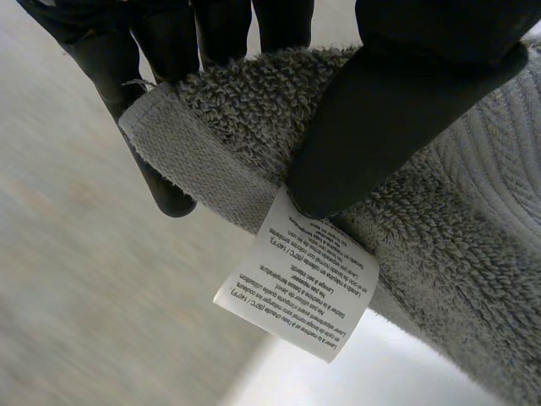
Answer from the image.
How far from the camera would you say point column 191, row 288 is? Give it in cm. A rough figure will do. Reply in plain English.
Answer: Depth: 57 cm.
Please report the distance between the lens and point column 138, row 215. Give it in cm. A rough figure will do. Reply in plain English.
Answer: Maybe 55 cm.
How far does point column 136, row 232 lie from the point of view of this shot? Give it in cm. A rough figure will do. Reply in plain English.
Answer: Estimated at 55 cm.
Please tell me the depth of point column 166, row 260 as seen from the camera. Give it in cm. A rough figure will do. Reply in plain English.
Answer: Roughly 56 cm.
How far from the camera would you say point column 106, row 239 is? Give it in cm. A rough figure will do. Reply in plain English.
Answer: 53 cm or so.
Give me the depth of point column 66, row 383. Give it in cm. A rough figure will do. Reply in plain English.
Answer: Maybe 51 cm.
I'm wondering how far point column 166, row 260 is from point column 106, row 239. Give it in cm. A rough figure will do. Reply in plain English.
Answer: About 10 cm apart.
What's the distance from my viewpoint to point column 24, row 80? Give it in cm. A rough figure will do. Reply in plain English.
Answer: About 51 cm from the camera.
